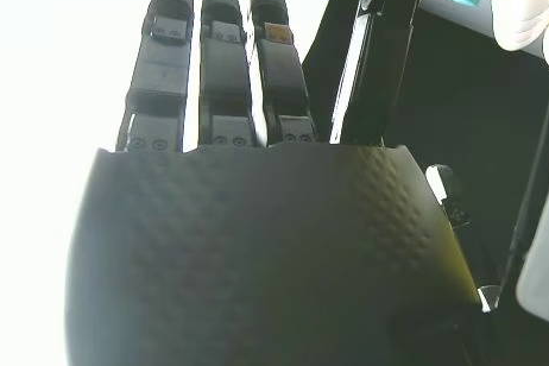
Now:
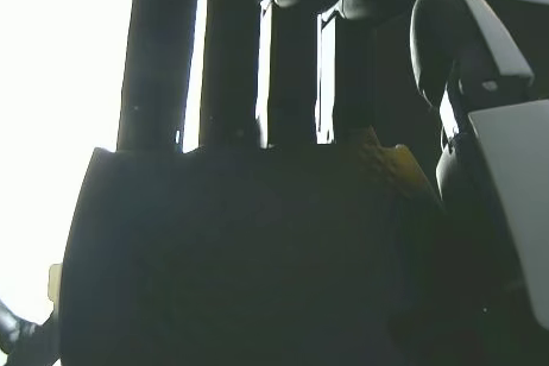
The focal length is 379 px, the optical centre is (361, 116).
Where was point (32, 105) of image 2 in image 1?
out of view
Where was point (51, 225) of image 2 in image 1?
out of view
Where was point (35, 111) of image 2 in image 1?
out of view
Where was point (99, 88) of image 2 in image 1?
out of view
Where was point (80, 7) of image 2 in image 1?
out of view
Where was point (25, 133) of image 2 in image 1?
out of view
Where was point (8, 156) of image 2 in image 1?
out of view
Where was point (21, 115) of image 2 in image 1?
out of view
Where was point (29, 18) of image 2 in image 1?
out of view
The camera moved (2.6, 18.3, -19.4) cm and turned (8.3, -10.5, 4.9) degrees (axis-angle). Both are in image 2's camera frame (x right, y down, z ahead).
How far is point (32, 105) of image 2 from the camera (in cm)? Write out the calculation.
In image 1: out of view, so can't triangulate
Depth by eye ≈ 37.0 cm
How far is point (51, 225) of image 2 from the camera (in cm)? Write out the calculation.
In image 1: out of view, so can't triangulate
Depth by eye ≈ 39.9 cm
